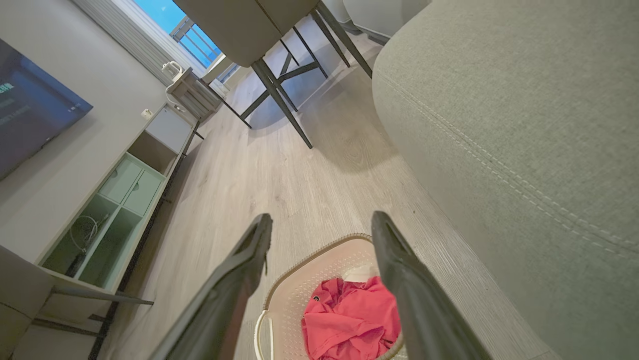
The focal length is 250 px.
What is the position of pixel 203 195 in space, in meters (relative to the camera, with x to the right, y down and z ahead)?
(-0.775, 0.118, 1.659)

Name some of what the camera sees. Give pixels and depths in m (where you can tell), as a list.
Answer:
- low green cabinet (115, 199): 1.493 m
- screen (30, 110)
- basket (299, 295): 0.561 m

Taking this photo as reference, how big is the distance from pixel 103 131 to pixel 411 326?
294.5 centimetres

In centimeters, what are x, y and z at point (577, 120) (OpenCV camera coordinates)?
(19.3, -4.3, 17.6)

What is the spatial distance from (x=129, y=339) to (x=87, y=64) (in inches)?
111.73

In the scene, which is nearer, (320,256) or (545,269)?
(545,269)

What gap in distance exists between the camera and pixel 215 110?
3262 millimetres

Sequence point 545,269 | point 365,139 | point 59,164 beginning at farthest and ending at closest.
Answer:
1. point 59,164
2. point 365,139
3. point 545,269

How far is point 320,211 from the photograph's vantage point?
82.8cm

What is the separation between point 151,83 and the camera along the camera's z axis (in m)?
3.171

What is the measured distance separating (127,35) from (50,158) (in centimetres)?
220.6

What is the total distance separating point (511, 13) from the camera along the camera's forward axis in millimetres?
263

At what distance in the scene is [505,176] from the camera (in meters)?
0.212

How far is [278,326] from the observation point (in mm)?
509

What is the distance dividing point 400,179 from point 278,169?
0.662m

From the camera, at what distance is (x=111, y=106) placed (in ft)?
7.978

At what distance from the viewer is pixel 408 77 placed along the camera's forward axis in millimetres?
358

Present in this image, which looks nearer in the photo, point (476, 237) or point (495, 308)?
point (476, 237)
